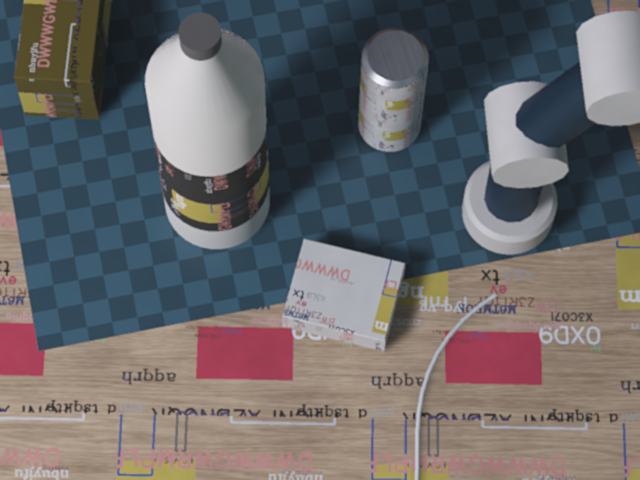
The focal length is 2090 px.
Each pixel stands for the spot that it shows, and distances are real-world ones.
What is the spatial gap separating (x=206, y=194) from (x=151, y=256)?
0.424 feet

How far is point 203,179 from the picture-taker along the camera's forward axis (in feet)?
5.26

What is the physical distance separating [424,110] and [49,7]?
0.33 metres

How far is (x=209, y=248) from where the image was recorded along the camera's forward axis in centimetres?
174.3

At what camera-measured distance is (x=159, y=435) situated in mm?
1685

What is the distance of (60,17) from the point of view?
5.697ft

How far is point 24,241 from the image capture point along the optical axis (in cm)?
174.4

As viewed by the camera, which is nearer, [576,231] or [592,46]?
[592,46]

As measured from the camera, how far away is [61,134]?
5.839 ft

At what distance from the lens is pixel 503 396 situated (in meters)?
1.70

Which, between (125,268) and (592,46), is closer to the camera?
(592,46)

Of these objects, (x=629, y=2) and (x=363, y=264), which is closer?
(x=363, y=264)

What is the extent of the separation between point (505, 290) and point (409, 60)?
0.21 meters

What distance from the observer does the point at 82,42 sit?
5.670 ft

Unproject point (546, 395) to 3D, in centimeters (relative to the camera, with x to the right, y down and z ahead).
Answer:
(18.4, 12.6, 169.9)

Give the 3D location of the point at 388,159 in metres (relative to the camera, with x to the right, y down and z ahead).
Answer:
(0.058, -0.068, 1.773)

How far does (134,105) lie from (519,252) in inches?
13.85

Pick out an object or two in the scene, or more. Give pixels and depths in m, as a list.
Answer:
- can (392, 89): 1.657 m
- bottle (210, 133): 1.526 m
